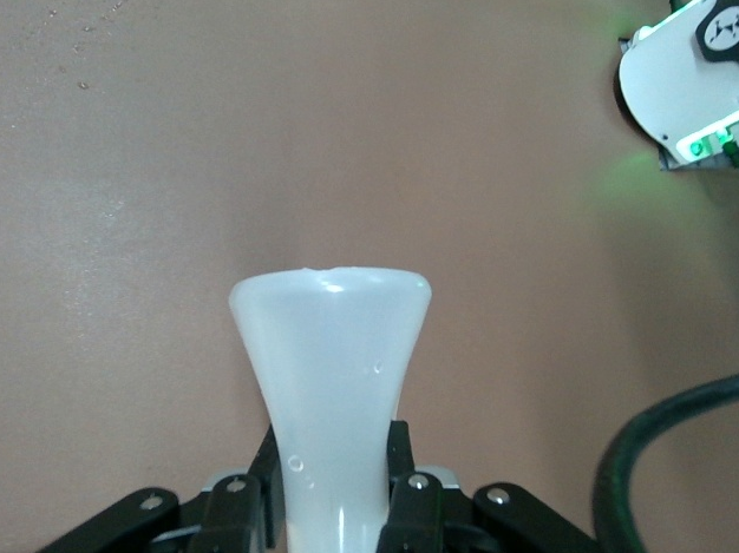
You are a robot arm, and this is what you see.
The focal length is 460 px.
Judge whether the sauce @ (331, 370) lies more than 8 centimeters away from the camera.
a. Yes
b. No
a
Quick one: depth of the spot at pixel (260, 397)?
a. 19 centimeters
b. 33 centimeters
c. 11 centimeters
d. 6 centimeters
b
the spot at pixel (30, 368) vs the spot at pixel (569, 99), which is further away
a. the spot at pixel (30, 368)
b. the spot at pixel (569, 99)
b
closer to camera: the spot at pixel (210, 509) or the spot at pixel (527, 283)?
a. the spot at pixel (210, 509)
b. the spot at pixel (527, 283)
a
